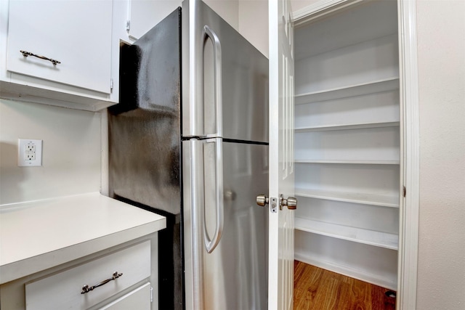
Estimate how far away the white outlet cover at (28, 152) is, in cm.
92.3
